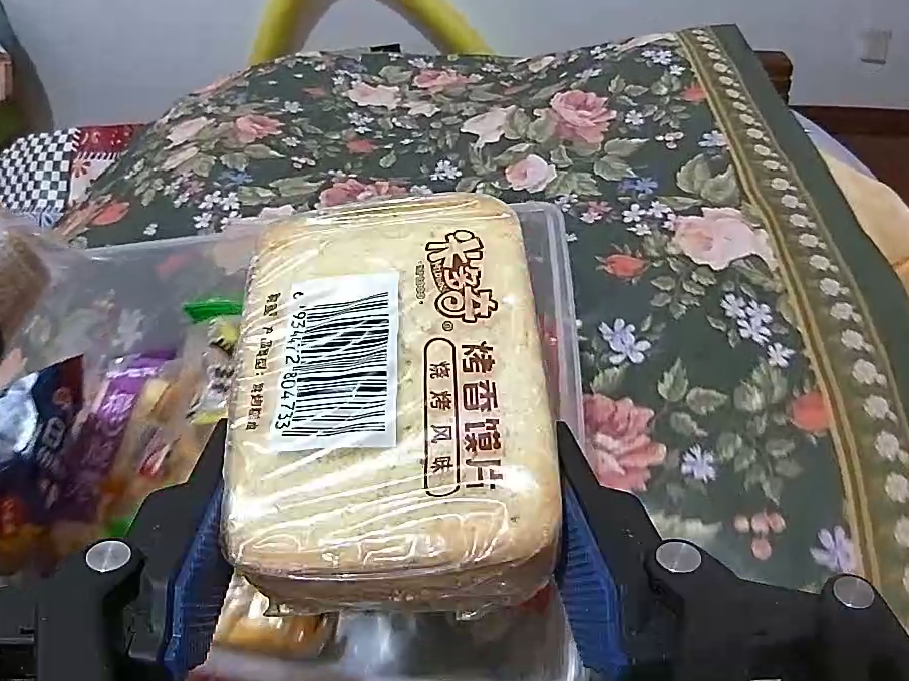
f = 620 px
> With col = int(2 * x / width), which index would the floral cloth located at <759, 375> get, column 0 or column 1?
column 1
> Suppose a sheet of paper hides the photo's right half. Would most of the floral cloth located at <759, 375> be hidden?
yes
